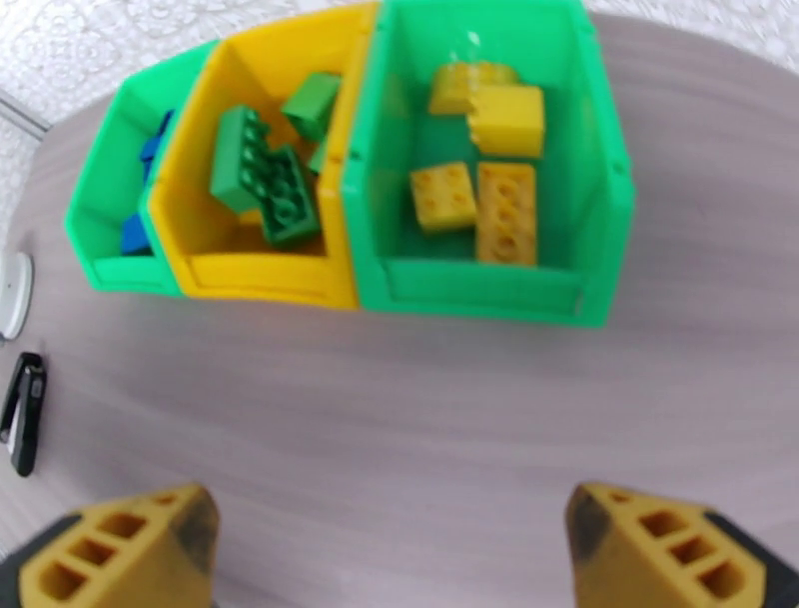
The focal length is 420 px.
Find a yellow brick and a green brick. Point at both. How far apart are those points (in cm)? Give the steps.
Yellow brick: at (444, 203), depth ≈ 21.8 cm
Green brick: at (309, 108), depth ≈ 24.3 cm
Gap across the image ≈ 10.9 cm
Depth gap = 24.3 - 21.8 = 2.5 cm
Total distance = √(gap across the image² + depth gap²) = √(10.9² + 2.5²) = 11.2 cm
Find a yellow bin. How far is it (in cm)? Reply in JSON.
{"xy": [220, 256], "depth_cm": 21.8}
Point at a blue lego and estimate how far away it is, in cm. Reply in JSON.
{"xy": [134, 237], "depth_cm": 26.3}
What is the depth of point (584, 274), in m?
0.171
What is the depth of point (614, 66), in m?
0.235
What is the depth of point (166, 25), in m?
0.330
